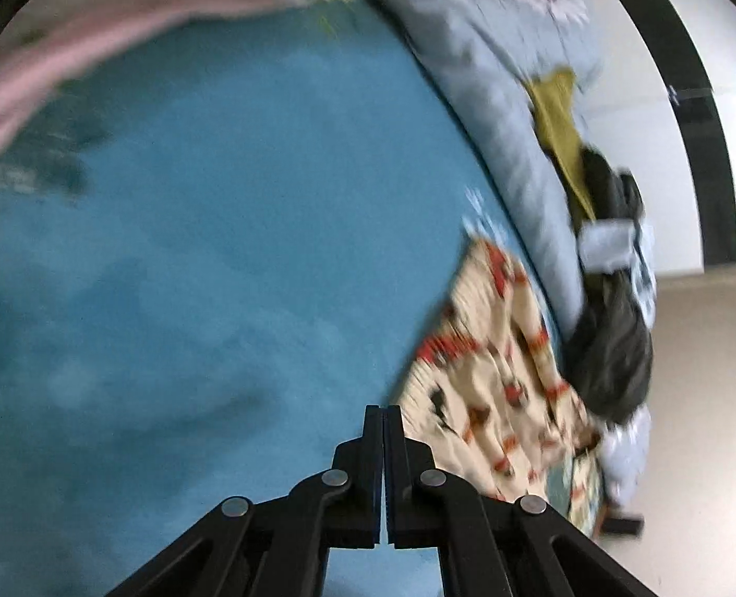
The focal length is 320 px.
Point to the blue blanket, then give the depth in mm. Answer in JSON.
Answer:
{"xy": [215, 222], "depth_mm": 143}

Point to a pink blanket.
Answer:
[60,50]

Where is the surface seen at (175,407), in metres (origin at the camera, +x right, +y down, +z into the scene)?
(-0.086, 0.046, 0.118)

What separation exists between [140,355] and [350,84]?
23.7cm

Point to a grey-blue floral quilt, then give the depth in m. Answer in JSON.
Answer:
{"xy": [486, 92], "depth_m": 0.280}

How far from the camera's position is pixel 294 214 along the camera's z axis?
0.173 metres

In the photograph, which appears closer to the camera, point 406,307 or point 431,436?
point 431,436

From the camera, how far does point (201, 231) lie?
138 mm

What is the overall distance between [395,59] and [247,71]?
17.5 cm

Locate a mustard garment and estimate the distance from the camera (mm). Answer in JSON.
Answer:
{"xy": [560, 114], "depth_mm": 411}

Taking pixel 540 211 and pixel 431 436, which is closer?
pixel 431 436

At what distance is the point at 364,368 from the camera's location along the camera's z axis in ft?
0.621

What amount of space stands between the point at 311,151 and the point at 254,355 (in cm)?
12.7

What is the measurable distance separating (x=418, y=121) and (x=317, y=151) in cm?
13.1

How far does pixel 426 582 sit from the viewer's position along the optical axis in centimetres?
19.1

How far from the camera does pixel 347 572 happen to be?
15.3cm

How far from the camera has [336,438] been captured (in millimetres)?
169

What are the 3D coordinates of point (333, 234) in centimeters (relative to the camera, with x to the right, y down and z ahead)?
(-2.1, -3.9, 18.8)

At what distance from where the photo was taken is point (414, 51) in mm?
285

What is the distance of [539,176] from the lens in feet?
1.062

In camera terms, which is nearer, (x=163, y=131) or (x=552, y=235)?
(x=163, y=131)
